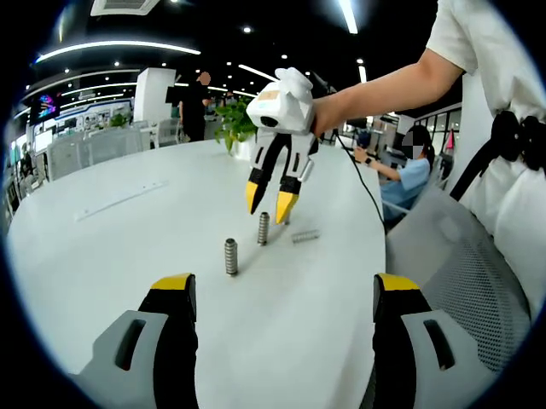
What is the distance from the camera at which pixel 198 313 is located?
6.34 inches

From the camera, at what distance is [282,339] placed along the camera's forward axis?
0.496 feet

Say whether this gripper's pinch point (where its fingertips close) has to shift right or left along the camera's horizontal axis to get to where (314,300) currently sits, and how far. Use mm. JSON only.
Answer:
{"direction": "right", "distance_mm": 40}

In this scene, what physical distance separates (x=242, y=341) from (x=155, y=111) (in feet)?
20.356

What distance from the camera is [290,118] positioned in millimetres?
193

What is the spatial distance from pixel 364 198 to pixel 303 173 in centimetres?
41.4

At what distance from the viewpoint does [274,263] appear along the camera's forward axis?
0.259m

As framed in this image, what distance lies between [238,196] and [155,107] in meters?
5.905

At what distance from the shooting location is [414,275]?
0.217 meters

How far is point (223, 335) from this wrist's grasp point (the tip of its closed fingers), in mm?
110

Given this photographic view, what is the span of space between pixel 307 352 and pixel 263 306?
3.08 inches

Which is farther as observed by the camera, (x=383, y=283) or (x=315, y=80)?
(x=315, y=80)

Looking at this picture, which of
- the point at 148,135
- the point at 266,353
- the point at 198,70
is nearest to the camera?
the point at 266,353

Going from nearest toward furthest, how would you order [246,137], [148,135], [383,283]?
[383,283], [246,137], [148,135]

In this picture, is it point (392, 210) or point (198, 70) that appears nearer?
point (392, 210)

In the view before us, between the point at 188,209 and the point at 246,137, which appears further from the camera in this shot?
the point at 246,137

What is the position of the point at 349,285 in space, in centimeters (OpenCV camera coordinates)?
(10.1, 12.5, 23.0)

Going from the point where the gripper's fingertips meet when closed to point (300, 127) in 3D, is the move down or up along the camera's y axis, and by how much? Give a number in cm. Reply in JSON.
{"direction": "up", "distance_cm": 14.8}

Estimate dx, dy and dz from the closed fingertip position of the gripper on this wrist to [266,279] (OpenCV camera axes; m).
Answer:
(-0.022, 0.049, 0.113)

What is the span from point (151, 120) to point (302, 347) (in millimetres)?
6206

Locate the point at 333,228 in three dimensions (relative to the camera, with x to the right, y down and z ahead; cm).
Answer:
(11.2, 6.0, 37.0)

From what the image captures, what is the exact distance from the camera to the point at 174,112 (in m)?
3.079

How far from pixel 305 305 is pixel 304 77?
0.886 ft

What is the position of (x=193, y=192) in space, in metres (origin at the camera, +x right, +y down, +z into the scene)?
(-0.224, -0.020, 0.428)

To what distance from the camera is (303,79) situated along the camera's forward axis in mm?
165

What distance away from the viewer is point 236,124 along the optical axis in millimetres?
667

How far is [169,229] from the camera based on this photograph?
0.285 meters
